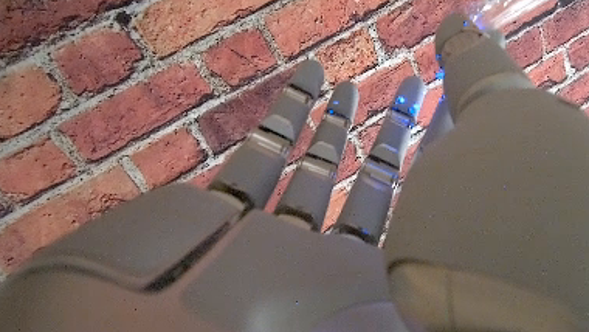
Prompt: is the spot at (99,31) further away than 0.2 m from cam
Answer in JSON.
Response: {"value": true}

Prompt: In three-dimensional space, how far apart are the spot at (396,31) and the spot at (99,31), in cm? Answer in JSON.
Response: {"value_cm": 38.6}

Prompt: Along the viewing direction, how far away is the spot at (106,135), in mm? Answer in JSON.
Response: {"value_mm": 526}

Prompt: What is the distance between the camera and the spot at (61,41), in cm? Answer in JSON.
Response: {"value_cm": 48.9}

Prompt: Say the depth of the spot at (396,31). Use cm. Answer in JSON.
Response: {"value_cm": 50.6}

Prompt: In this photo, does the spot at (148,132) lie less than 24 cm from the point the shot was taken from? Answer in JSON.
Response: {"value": false}

